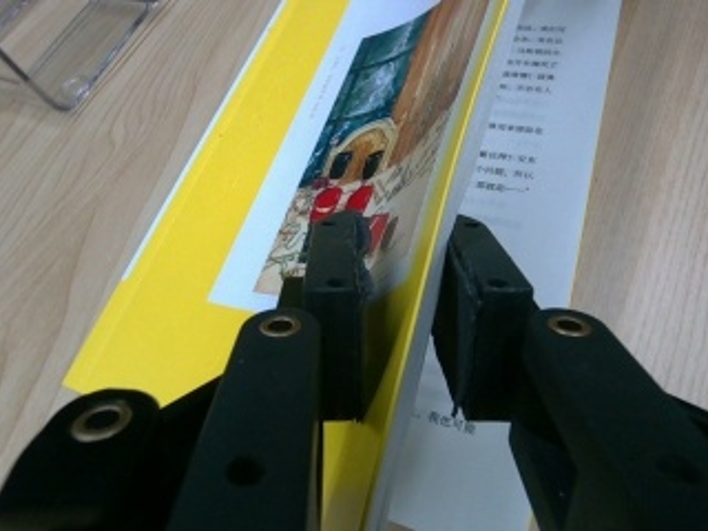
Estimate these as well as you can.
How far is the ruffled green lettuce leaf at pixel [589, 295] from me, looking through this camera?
Not found.
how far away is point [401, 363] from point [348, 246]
1.0 inches.
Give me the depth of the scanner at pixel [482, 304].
Not in view.
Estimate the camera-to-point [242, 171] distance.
7.1 inches.
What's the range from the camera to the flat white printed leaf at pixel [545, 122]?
7.1 inches.
